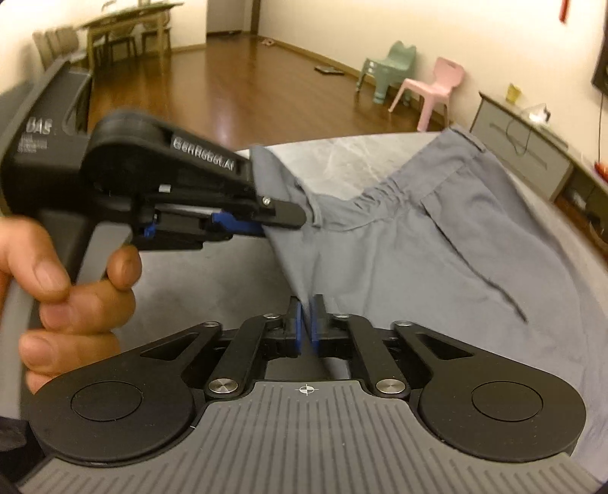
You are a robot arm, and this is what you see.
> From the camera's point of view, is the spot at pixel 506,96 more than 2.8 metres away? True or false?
false
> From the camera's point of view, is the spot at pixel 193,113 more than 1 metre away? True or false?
true
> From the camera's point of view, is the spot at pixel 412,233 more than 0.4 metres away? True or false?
false
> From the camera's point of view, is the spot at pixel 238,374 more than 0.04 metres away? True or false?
true
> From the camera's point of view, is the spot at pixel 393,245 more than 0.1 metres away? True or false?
true
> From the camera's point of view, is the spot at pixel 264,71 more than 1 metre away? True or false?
true
